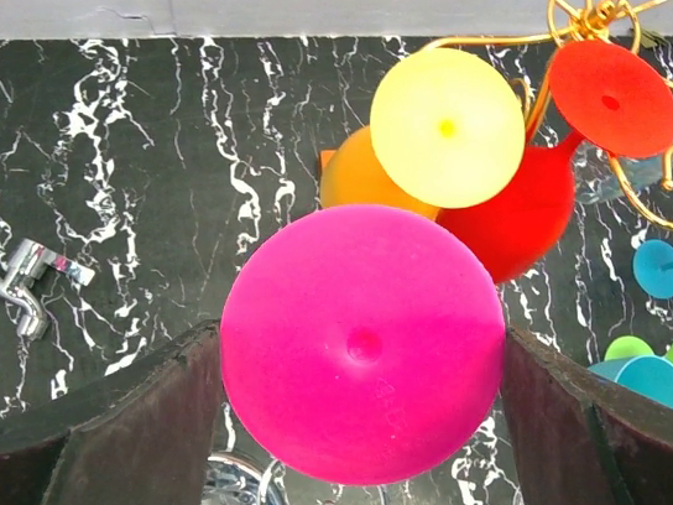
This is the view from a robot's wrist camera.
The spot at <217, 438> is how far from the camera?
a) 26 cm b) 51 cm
b
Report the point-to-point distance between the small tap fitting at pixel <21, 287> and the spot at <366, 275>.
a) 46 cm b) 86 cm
a
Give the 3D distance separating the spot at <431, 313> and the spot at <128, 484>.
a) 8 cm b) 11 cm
a
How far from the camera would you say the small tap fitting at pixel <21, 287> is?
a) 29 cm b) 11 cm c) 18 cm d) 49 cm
d
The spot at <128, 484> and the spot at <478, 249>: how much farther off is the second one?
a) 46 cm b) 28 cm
b
